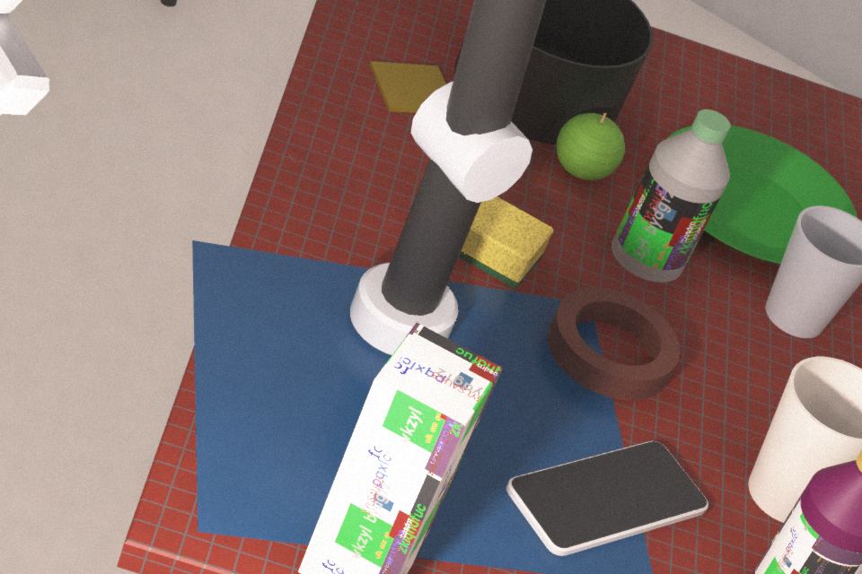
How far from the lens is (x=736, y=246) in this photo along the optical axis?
1817 mm

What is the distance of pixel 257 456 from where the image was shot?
1.473 meters

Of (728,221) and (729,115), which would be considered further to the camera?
(729,115)

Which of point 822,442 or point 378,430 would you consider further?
point 822,442

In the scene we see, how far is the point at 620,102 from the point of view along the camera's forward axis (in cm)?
189.5

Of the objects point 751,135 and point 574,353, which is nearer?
point 574,353

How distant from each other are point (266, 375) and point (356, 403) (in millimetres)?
73

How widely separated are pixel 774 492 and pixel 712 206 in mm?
279

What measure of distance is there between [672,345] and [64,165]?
159.3 cm

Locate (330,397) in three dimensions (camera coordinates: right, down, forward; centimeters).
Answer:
(-7.7, 8.5, 154.2)

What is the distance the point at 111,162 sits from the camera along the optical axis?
3093 millimetres

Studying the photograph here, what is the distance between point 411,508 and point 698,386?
435 millimetres

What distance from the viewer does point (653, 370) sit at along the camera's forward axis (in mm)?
1643

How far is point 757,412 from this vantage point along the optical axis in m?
1.683

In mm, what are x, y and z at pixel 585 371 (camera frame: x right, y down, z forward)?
(126, 69, 1632)

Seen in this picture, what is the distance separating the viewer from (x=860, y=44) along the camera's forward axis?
3852mm

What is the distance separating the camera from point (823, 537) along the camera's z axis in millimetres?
1441
